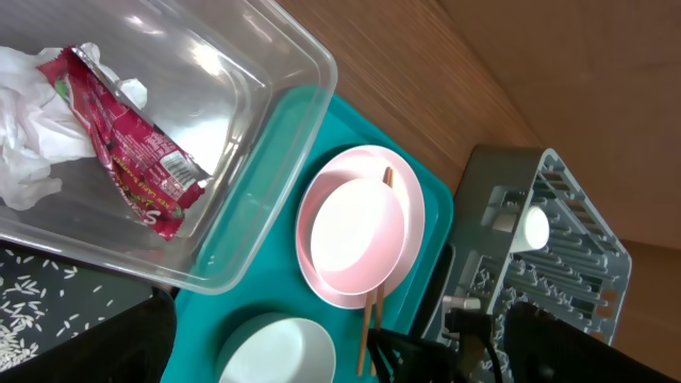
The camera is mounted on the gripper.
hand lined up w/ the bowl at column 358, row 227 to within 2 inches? Nope.
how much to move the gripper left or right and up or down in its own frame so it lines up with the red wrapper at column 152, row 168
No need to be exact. You'd move 14 centimetres to the left and 3 centimetres down.
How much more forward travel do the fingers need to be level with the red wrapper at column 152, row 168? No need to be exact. It's 17 centimetres.
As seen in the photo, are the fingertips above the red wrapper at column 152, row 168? Nope.
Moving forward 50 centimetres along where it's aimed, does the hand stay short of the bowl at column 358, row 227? Nope.
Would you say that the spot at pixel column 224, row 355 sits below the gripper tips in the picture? Yep.
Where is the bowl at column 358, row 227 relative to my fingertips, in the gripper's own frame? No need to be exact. In gripper coordinates, the offset from the fingertips to the bowl at column 358, row 227 is 2 centimetres to the right, 14 centimetres down and 27 centimetres forward.
